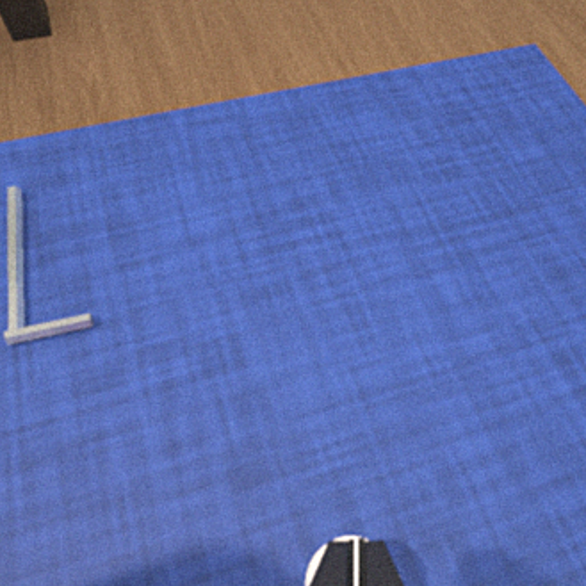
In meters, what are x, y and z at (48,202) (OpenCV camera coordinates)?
(-0.108, -0.040, 0.288)

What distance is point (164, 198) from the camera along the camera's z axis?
286mm

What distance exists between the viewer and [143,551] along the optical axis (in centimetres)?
19.4

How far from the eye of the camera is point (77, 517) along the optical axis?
0.20 meters

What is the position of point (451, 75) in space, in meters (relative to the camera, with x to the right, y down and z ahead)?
(0.089, -0.120, 0.330)

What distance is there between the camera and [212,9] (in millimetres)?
1780

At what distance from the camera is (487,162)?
0.949ft

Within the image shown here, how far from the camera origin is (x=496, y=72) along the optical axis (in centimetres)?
33.1

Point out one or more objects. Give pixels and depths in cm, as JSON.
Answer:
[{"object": "hex key", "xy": [16, 285], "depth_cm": 25.4}]

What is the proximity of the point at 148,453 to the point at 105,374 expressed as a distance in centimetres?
3.8

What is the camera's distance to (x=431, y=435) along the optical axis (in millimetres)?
209

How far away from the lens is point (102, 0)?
1821 millimetres

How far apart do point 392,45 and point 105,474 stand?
5.442 ft
